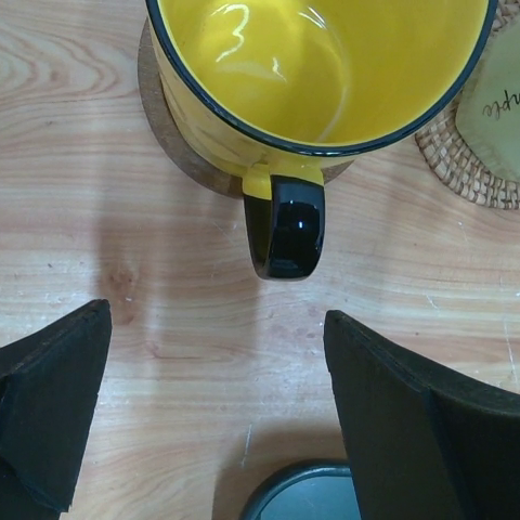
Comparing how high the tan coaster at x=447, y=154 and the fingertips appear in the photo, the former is higher.
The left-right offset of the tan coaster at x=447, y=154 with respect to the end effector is 0.11 m to the right.
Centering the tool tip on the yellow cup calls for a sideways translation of 0.03 m to the right.
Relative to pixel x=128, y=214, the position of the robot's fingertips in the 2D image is lower.
